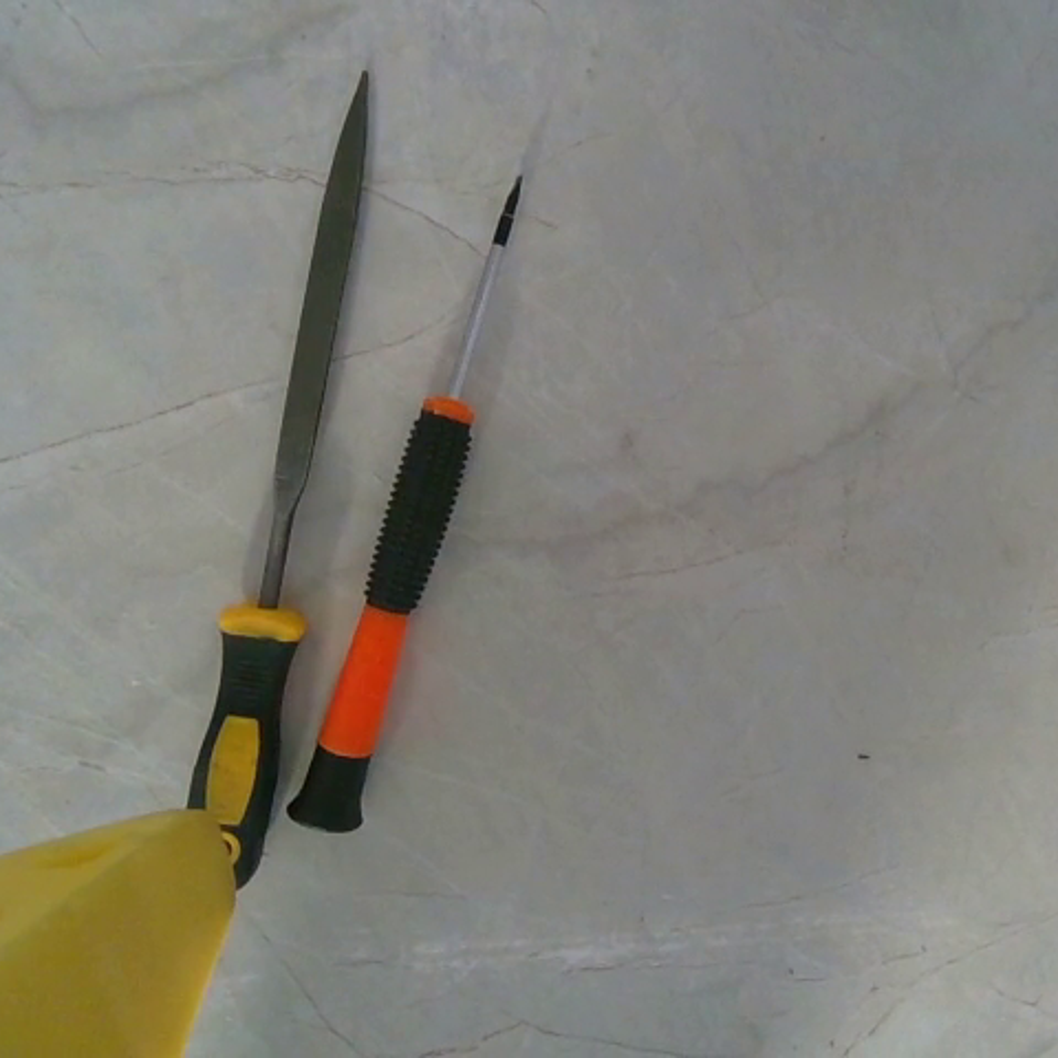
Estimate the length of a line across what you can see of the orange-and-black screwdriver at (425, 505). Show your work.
Actual size ≈ 1.4 cm
Edges: (390, 494), (450, 513)
Size in pixels = √((450 − 390)² + (513 − 494)²) = 63 px
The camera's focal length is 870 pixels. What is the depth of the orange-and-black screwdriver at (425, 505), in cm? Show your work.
Depth = focal length × actual size / size in pixels = 870 × 1.4 / 63 = 19.3 cm
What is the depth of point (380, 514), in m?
0.191
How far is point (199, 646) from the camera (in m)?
0.186
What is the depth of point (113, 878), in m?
0.075
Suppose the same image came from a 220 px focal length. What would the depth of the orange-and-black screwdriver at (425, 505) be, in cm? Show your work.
Depth = focal length × actual size / size in pixels = 220 × 1.4 / 63 = 4.9 cm
